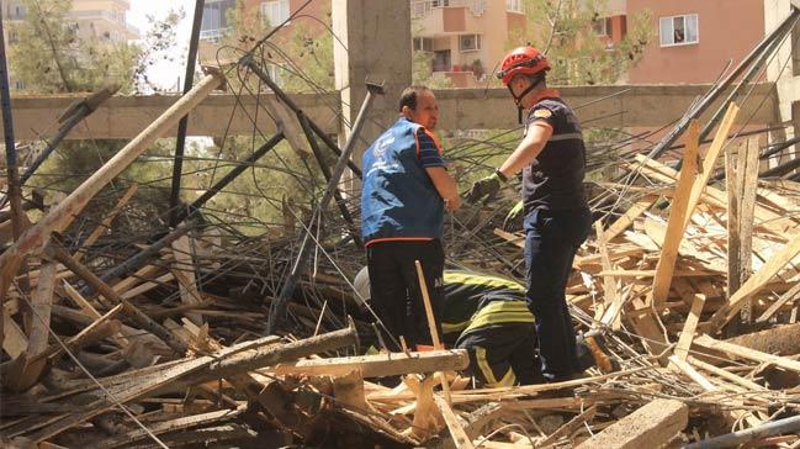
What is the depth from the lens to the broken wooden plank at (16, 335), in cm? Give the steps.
Edge pixels: (8, 311), (6, 353)
Real size parallel to the image plane ≈ 18.8 cm
Apparent size = √((8 - 6)² + (353 - 311)²) = 42 px
Focal length ≈ 1170 px
Distance from the camera = focal length × real size / apparent size = 1170 × 18.8 / 42 = 523.7 cm
